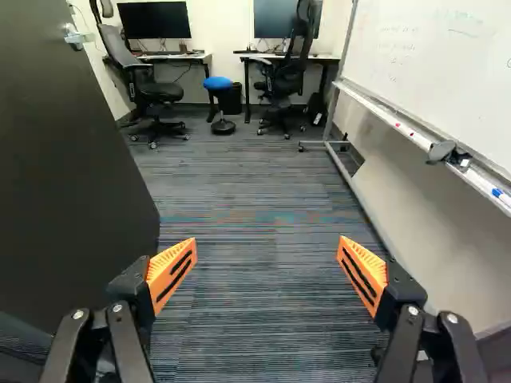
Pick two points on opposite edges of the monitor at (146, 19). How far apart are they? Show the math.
Actual size ≈ 80.0 cm
Edges: (122, 20), (188, 19)
Size in pixels = √((188 - 122)² + (20 - 19)²) = 66 px
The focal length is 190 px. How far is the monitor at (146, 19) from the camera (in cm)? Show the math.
Distance = focal length · actual size / size in pixels = 190 · 80.0 / 66 = 230.3 cm
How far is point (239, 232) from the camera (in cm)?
124.6
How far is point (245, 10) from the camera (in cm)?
235.8
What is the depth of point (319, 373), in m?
0.733
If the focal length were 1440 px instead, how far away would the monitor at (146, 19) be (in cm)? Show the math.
Distance = focal length · actual size / size in pixels = 1440 · 80.0 / 66 = 1745.5 cm
